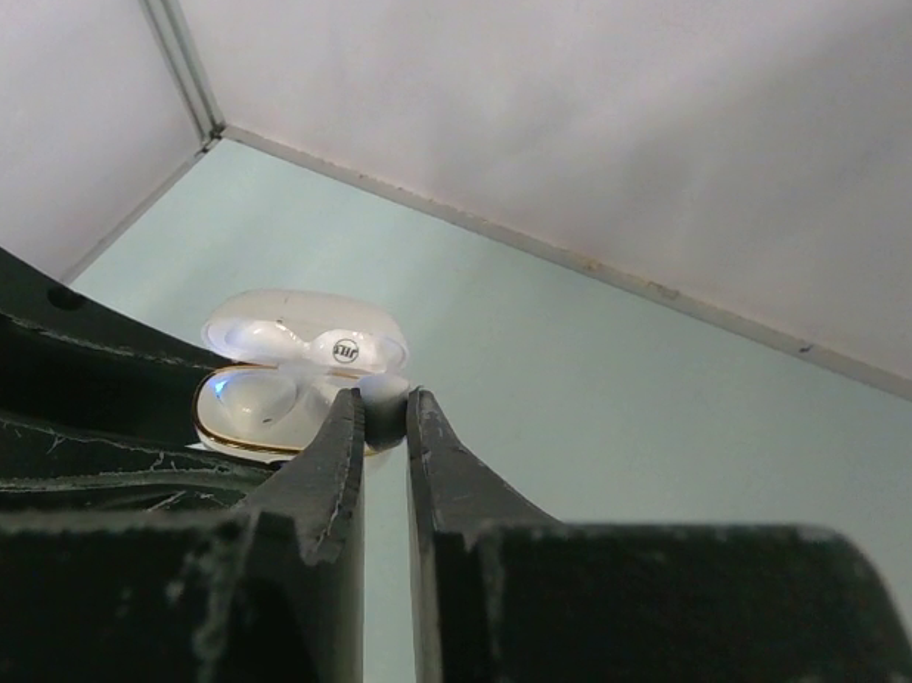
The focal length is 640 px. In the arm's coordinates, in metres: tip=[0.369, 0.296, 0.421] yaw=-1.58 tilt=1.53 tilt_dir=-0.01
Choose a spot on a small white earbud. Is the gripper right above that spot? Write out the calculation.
Small white earbud: at (254, 394)
Going straight down, the gripper lands at: (451, 677)
Error right in the image: about -0.034 m
Error up in the image: about 0.007 m
Image right, in the arm's axes = (cos(yaw), sin(yaw)) = (cos(-1.58), sin(-1.58)) = (-0.009, -1.000)
Image up, in the arm's axes = (-sin(yaw), cos(yaw)) = (1.000, -0.009)
Move = error right * image right + error up * image up = -0.034 * (-0.009, -1.000) + 0.007 * (1.000, -0.009) = (0.007, 0.034) m
Target = tip + move = (0.369, 0.296) + (0.007, 0.034) = (0.376, 0.330) m
Length of the move = sqrt(0.007^2 + 0.034^2) = 0.035 m
Lined up (within 0.02 m)? 0.035 >= 0.02, so no
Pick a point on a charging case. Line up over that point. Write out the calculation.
Charging case: at (341, 344)
Going straight down, the gripper lands at: (451, 677)
Error right in the image: about -0.011 m
Error up in the image: about 0.016 m
Image right, in the arm's axes = (cos(yaw), sin(yaw)) = (cos(-1.58), sin(-1.58)) = (-0.009, -1.000)
Image up, in the arm's axes = (-sin(yaw), cos(yaw)) = (1.000, -0.009)
Move = error right * image right + error up * image up = -0.011 * (-0.009, -1.000) + 0.016 * (1.000, -0.009) = (0.016, 0.011) m
Target = tip + move = (0.369, 0.296) + (0.016, 0.011) = (0.385, 0.307) m
Length of the move = sqrt(0.016^2 + 0.011^2) = 0.019 m
Already lined up (within 0.02 m)? 0.019 < 0.02, so yes
